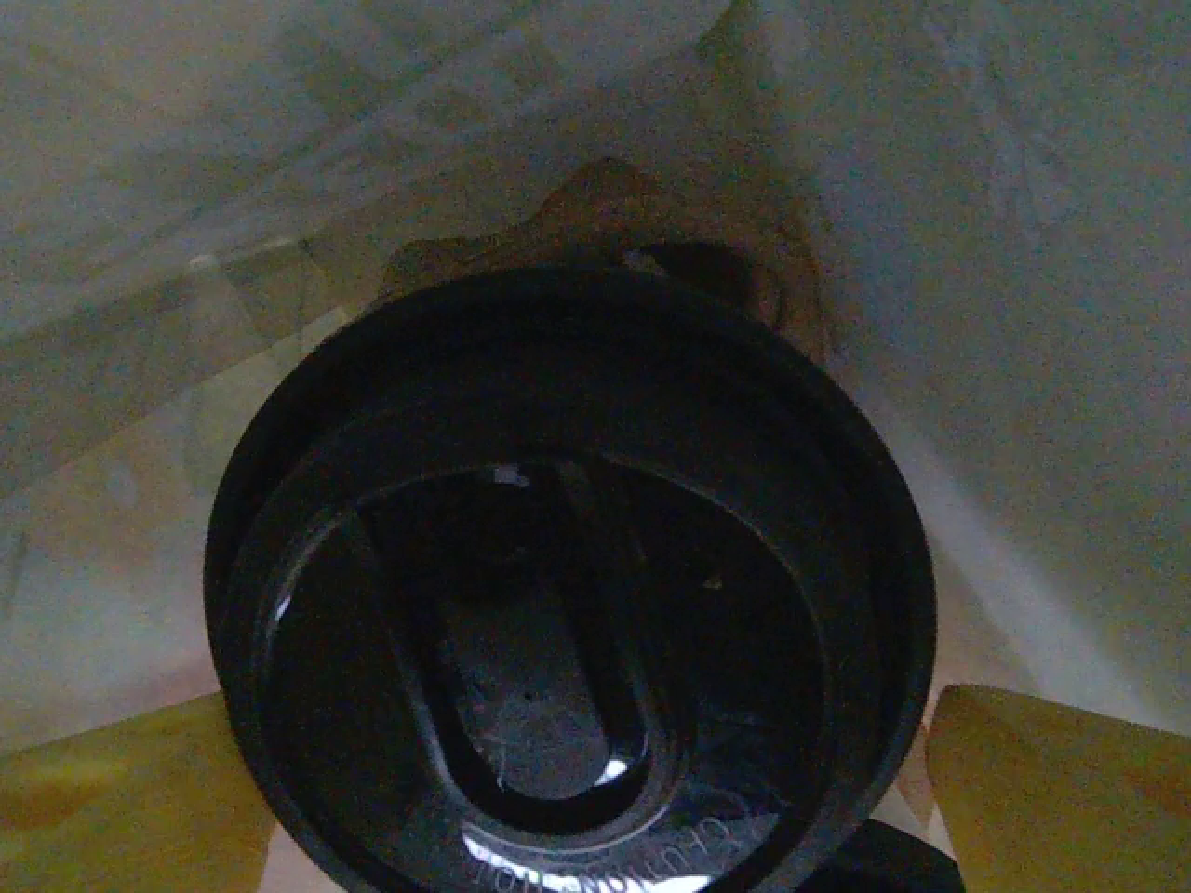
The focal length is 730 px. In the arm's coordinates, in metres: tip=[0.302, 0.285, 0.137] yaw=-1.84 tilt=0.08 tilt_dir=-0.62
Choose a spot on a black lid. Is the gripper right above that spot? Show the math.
Black lid: at (561, 581)
Going straight down, the gripper lands at: (609, 724)
Error right in the image ≈ -0.005 m
Error up in the image ≈ 0.026 m
Image right, in the arm's axes = (cos(yaw), sin(yaw)) = (cos(-1.84), sin(-1.84)) = (-0.266, -0.964)
Image up, in the arm's axes = (-sin(yaw), cos(yaw)) = (0.964, -0.266)
Move = error right · image right + error up · image up = -0.005 · (-0.266, -0.964) + 0.026 · (0.964, -0.266) = (0.026, -0.002) m
Goal = tip + move = (0.302, 0.285) + (0.026, -0.002) = (0.328, 0.283) m
Length of the move = √(0.026² + (-0.002)²) = 0.026 m
Lined up (within 0.02 m)? 0.026 ≥ 0.02, so no
